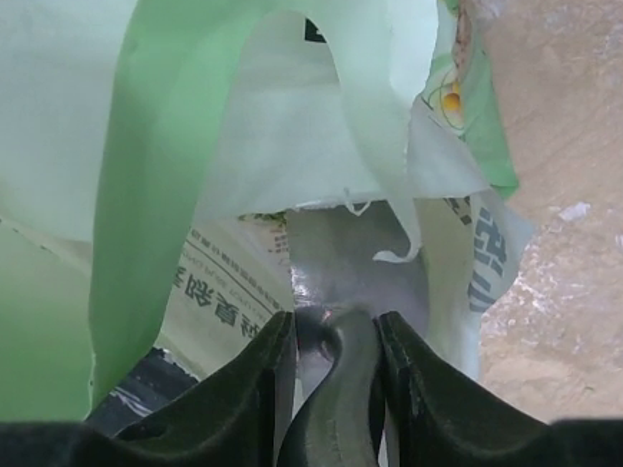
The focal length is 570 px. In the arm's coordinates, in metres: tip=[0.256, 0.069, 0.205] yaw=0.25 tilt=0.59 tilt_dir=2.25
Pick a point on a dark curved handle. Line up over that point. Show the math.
Dark curved handle: pixel (340, 453)
Spot straight below the gripper: (337, 320)
Offset right in the picture ≈ 0.019 m
Offset up in the picture ≈ 0.011 m, after correcting for the viewing angle (in raw pixels, the point is below the landing spot)
Picture right, in the arm's axes = (cos(yaw), sin(yaw)) = (cos(0.25), sin(0.25)) = (0.969, 0.247)
Picture up, in the arm's axes = (-sin(yaw), cos(yaw)) = (-0.247, 0.969)
Move = offset right × picture right + offset up × picture up = 0.019 × (0.969, 0.247) + 0.011 × (-0.247, 0.969) = (0.016, 0.015) m
Target = tip + move = (0.256, 0.069) + (0.016, 0.015) = (0.272, 0.084) m
Distance to move = √(0.016² + 0.015²) = 0.022 m
Lined up before the move (within 0.02 m)? 0.022 ≥ 0.02, so no
